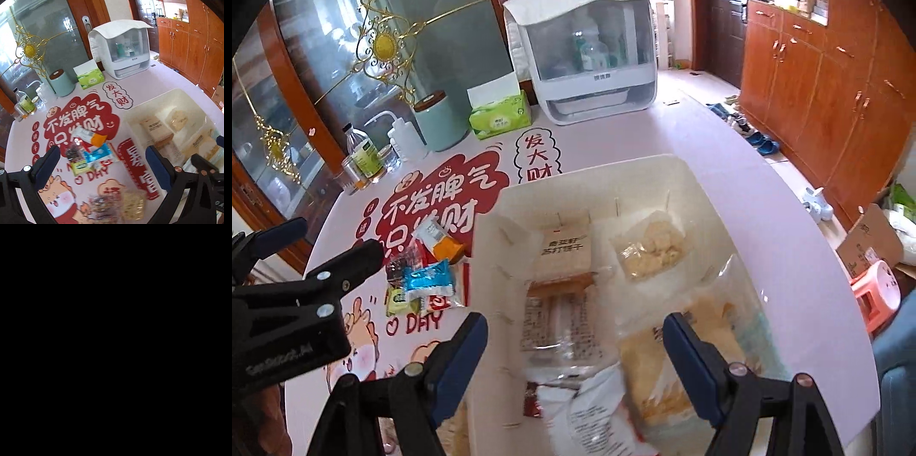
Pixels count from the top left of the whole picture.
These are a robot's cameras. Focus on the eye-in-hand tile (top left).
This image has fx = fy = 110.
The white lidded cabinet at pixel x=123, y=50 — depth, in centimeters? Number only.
43.8
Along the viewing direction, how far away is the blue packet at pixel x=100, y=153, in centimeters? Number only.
27.8
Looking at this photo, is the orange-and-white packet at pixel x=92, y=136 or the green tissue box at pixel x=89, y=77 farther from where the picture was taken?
green tissue box
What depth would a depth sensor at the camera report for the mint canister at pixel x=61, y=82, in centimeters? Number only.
48.6
